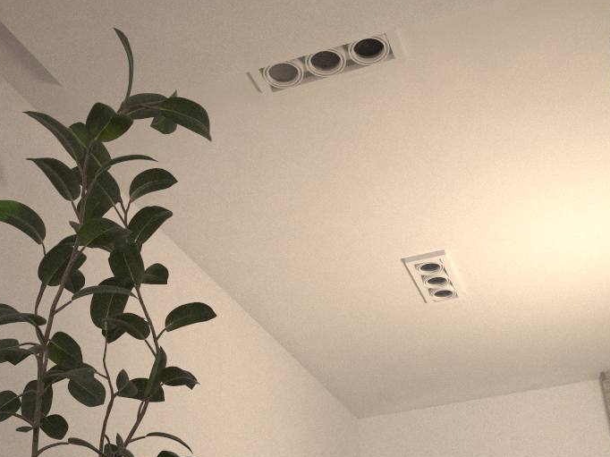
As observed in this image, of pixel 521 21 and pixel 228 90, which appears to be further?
pixel 228 90

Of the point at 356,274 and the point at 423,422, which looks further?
the point at 423,422

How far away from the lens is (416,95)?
362 centimetres

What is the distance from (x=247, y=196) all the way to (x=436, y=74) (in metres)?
1.27

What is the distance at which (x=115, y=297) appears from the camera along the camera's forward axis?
286 cm

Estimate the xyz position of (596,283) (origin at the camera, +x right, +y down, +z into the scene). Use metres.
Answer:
(1.96, 0.37, 5.21)

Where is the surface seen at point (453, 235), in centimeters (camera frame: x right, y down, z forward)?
(88, 4, 465)

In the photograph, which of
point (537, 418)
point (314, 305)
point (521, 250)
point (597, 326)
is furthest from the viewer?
point (537, 418)

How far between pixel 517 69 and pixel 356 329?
2700 millimetres

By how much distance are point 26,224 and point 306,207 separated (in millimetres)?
1835

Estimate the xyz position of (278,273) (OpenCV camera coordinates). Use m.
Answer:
(-0.16, 0.28, 4.97)

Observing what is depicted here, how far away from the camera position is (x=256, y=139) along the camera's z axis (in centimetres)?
387

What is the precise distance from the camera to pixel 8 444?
298cm

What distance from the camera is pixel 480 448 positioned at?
22.3 ft

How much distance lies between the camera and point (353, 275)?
16.5 ft

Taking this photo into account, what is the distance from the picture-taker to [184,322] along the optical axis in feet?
9.47

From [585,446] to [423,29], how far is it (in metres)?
4.56

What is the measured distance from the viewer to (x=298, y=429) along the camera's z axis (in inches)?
230

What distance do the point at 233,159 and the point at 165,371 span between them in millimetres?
1623

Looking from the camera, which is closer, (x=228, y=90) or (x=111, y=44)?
(x=111, y=44)

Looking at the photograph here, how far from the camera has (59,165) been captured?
2212 mm

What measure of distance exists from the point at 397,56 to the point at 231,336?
2387mm

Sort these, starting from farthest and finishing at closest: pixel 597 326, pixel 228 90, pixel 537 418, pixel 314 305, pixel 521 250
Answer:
pixel 537 418
pixel 597 326
pixel 314 305
pixel 521 250
pixel 228 90
